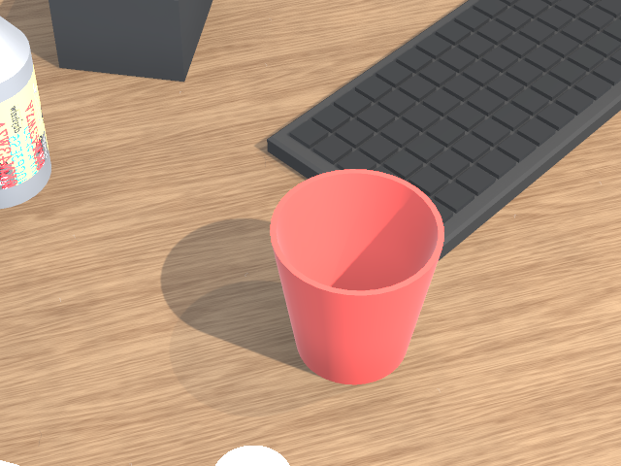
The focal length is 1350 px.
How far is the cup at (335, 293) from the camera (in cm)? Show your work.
Real size ≈ 10.6 cm
Edge pixels: (310, 368), (378, 172)
Apparent size = √((378 − 310)² + (368 − 172)²) = 207 px
Depth = focal length × real size / apparent size = 1350 × 10.6 / 207 = 69.1 cm
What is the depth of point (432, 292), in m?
0.732
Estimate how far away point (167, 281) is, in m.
0.737
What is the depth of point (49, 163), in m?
0.788
